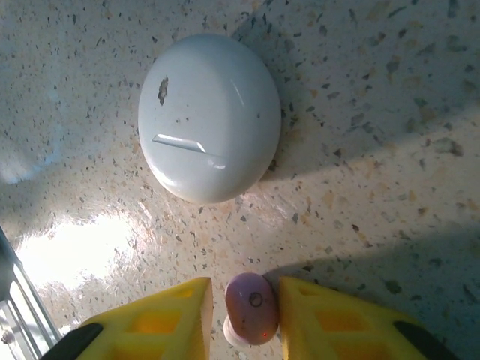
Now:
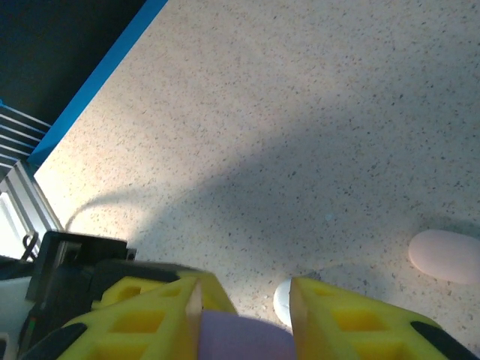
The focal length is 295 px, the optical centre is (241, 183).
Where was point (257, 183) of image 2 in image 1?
out of view
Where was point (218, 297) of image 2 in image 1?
moved
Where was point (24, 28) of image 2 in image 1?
out of view
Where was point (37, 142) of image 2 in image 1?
out of view
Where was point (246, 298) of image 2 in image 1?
[123, 155]
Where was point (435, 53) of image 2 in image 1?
out of view
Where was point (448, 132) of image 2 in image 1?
out of view
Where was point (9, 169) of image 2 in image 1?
out of view
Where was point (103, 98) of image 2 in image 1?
out of view
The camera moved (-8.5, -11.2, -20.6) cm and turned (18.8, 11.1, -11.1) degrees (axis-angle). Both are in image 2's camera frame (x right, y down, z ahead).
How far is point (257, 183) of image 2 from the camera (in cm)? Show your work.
In image 1: out of view, so can't triangulate
Depth ≈ 35.8 cm
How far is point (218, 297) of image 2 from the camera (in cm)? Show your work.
In image 1: it moved, so can't triangulate
Depth ≈ 14.1 cm
